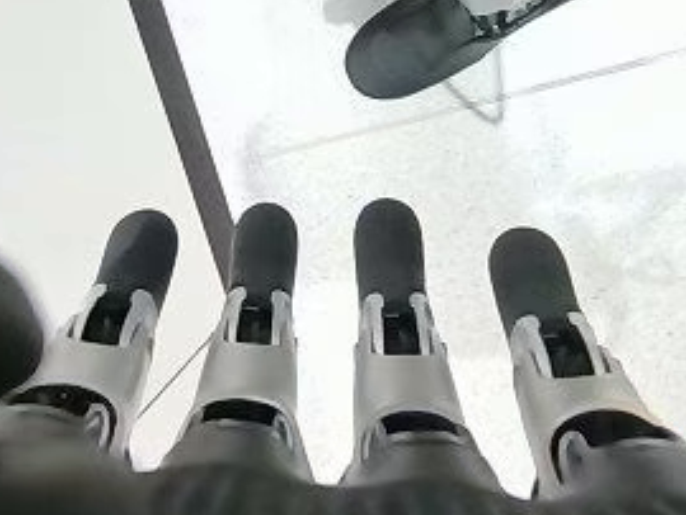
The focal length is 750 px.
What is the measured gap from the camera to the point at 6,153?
387 mm

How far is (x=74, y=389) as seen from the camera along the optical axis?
9.3 cm

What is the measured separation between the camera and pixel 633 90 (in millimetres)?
579

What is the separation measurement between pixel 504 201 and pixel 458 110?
8.2cm

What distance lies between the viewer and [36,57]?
42.2 cm

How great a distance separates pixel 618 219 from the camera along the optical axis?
610 millimetres

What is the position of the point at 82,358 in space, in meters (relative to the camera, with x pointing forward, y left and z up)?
(0.098, 0.034, -0.014)

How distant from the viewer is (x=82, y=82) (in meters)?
0.461

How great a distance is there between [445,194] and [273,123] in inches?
5.93

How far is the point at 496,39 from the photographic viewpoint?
55.8cm

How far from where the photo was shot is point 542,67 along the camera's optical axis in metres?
0.583

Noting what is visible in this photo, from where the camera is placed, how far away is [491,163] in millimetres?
609

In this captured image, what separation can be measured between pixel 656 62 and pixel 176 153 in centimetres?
35.5

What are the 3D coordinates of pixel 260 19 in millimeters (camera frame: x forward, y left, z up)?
(588, 65, 188)

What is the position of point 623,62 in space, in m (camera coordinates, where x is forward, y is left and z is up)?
(0.575, -0.203, 0.143)
